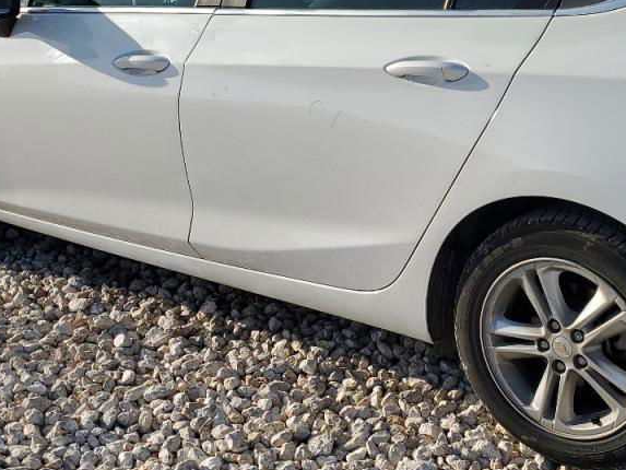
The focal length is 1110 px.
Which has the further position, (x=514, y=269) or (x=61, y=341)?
(x=61, y=341)

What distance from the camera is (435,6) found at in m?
3.03

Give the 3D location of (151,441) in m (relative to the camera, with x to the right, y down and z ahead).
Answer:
(-0.46, 0.60, 3.37)

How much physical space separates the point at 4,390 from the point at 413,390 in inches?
51.2

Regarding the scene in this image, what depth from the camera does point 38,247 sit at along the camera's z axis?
4866 mm

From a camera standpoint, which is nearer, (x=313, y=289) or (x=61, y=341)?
(x=313, y=289)

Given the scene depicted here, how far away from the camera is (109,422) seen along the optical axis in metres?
3.49

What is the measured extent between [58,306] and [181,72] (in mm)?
1241

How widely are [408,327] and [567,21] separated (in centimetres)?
101

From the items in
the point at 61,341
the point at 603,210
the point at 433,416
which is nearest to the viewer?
the point at 603,210

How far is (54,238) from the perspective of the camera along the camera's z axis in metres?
4.98

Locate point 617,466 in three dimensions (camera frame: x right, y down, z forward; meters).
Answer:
(0.80, 0.61, 2.87)

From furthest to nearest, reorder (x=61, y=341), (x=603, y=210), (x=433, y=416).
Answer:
(x=61, y=341) > (x=433, y=416) > (x=603, y=210)

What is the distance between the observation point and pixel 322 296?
3403 mm

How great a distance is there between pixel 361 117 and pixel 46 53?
4.66 feet

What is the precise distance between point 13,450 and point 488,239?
151 centimetres

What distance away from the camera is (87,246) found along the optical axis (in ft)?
14.4

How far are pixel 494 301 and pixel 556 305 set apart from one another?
0.58 ft

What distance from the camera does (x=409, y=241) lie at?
3.07 meters

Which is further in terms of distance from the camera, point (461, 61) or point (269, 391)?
point (269, 391)

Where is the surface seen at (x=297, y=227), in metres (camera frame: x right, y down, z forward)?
(-0.04, -0.02, 3.35)

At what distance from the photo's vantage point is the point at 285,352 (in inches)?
150

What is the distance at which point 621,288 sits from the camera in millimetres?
2642
